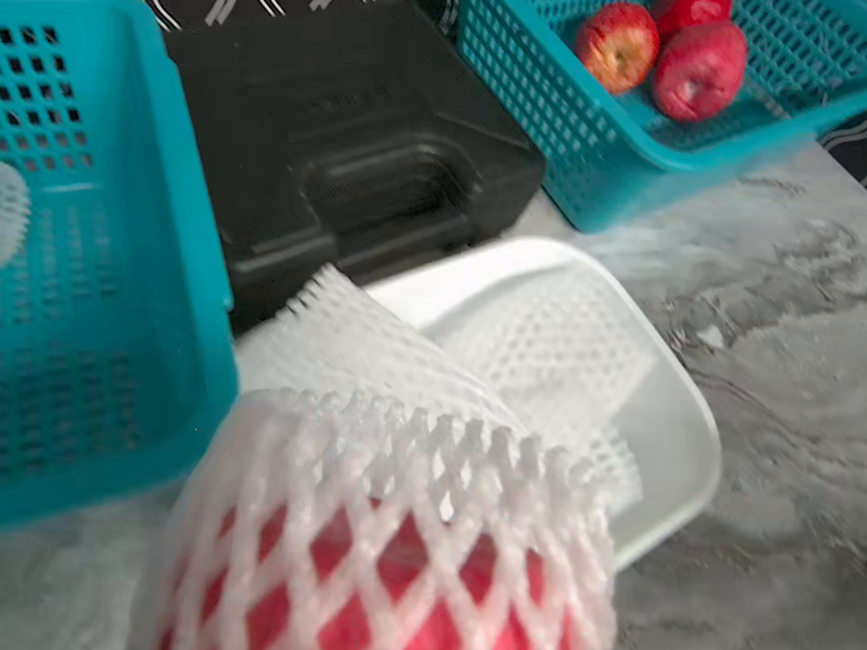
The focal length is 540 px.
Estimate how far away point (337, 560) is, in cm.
6.6
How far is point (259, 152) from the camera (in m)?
0.306
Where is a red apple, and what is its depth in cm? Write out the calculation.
Location: (616, 39)
Edge pixels: (595, 14), (647, 73)
Size in pixels = √((647 − 595)² + (73 − 14)²) = 79 px
True size ≈ 6.5 cm
Depth = focal length × true size ÷ size in pixels = 540 × 6.5 ÷ 79 = 44.4 cm
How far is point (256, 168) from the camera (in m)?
0.301
